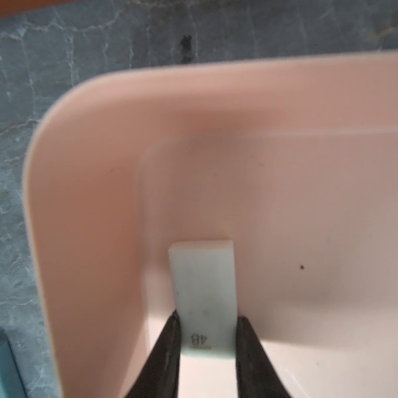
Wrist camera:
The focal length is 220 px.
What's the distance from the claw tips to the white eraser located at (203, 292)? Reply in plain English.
The distance separating the white eraser located at (203, 292) from the fingertips is 2.2 cm.
